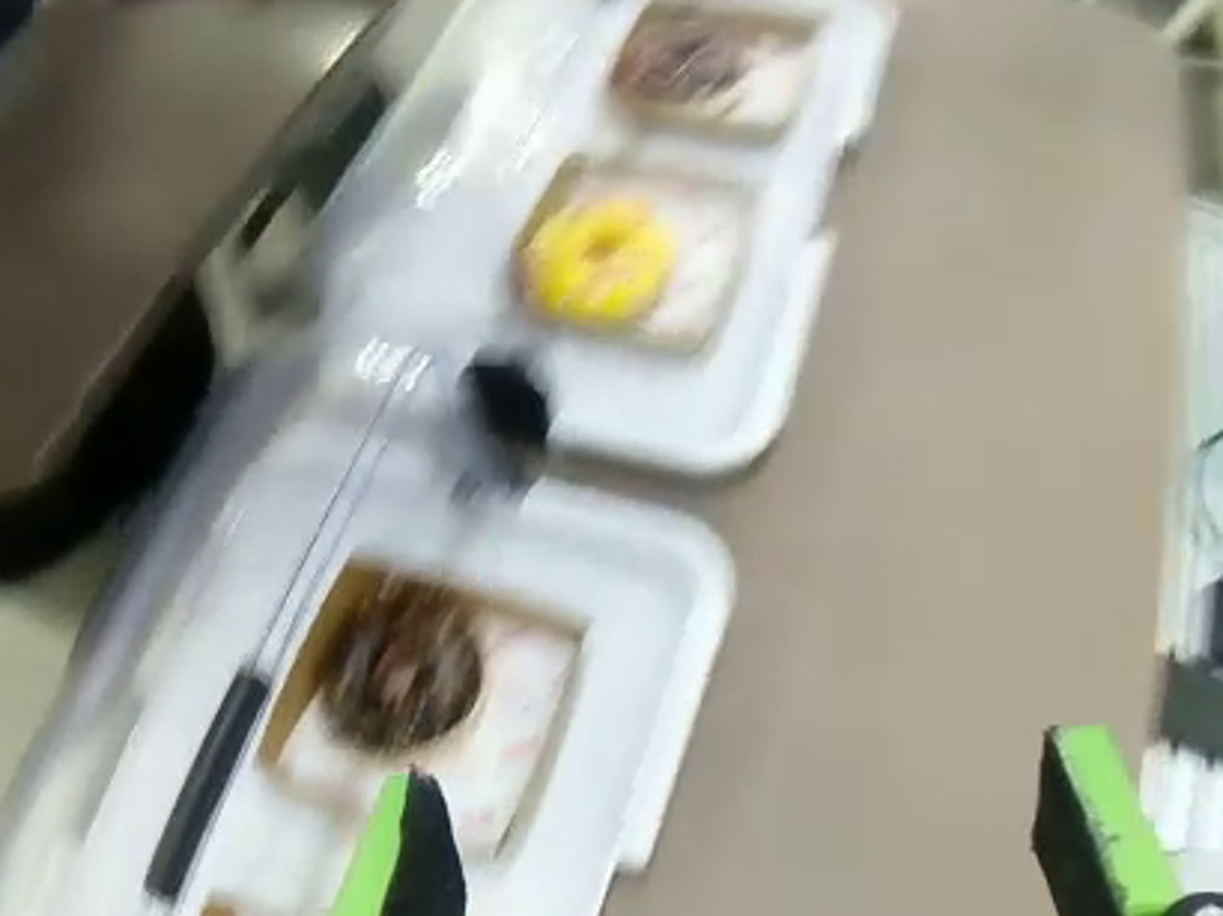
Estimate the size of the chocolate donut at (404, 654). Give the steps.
Real size ≈ 9.1 cm
Edge pixels: (367, 746), (444, 591)
Size in pixels = √((444 − 367)² + (746 − 591)²) = 173 px
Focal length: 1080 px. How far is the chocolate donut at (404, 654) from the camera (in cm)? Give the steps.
Depth = focal length × real size ÷ size in pixels = 1080 × 9.1 ÷ 173 = 56.8 cm
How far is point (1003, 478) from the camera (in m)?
0.621
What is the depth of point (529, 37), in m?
0.578
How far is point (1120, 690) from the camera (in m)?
0.550
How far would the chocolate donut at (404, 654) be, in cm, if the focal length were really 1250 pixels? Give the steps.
Depth = focal length × real size ÷ size in pixels = 1250 × 9.1 ÷ 173 = 65.8 cm
